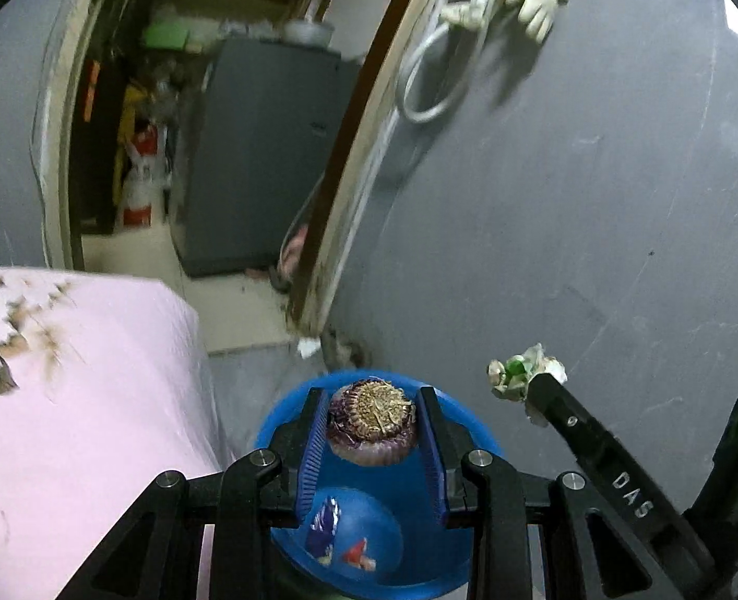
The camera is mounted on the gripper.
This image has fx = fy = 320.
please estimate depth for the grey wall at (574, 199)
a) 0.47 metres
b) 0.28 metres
a)
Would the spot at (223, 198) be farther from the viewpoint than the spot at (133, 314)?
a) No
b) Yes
b)
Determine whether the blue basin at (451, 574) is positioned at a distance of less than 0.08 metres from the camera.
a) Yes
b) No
b)
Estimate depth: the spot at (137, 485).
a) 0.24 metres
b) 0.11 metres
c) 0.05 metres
b)
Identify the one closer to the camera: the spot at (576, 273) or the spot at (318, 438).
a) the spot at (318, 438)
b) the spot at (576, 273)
a)
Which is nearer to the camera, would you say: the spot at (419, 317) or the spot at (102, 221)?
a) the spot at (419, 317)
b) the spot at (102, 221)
a)
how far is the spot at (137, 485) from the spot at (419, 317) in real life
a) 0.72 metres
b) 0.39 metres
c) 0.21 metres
a)
